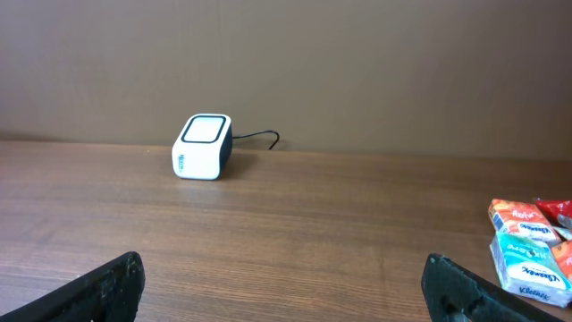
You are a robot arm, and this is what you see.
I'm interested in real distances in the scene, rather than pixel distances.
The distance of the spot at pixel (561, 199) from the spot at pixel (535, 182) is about 2.0 in.
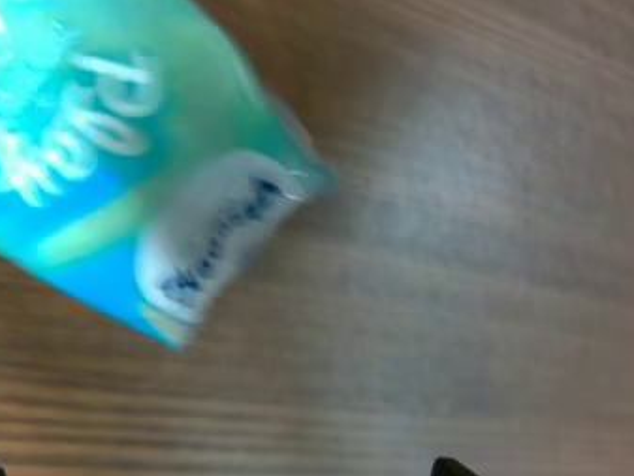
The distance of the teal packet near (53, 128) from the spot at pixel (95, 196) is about 0.5 in.
